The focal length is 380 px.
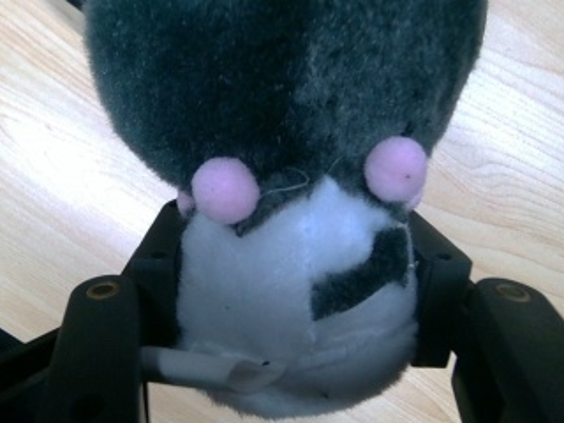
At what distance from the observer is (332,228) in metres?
0.069

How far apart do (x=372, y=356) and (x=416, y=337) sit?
0.042 ft

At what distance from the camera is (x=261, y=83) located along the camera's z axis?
0.062 meters

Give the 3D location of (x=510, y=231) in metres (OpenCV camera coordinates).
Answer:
(0.150, 0.013, 0.265)

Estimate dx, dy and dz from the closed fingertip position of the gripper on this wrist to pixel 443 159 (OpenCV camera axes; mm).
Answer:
(104, -40, 145)

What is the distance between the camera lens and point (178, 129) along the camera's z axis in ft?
0.216

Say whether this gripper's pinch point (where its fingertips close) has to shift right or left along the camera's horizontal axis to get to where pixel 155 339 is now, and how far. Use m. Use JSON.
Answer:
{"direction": "left", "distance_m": 0.026}

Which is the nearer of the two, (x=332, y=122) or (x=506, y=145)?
(x=332, y=122)

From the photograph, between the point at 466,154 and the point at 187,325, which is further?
the point at 466,154

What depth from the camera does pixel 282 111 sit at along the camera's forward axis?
64 millimetres

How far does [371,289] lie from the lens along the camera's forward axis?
0.072 m

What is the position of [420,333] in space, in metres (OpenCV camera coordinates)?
(0.028, 0.025, 0.081)

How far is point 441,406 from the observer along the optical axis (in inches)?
11.18

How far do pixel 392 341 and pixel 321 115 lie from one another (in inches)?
1.77

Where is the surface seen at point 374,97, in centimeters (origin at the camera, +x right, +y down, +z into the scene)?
(1.5, -1.9, 6.5)

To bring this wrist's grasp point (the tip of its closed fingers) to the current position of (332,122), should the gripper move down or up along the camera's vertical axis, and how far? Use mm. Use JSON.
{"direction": "up", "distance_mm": 21}

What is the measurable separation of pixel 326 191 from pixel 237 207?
0.64 inches

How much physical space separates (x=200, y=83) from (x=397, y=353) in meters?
0.062

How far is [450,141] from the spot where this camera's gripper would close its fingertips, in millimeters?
186

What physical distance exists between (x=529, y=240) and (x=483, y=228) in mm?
31

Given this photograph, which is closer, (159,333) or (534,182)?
(159,333)

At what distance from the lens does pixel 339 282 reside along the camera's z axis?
7.0 cm

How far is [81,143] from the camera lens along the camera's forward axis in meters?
0.253

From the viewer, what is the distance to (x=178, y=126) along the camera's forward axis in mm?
66

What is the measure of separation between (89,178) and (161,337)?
0.216 m
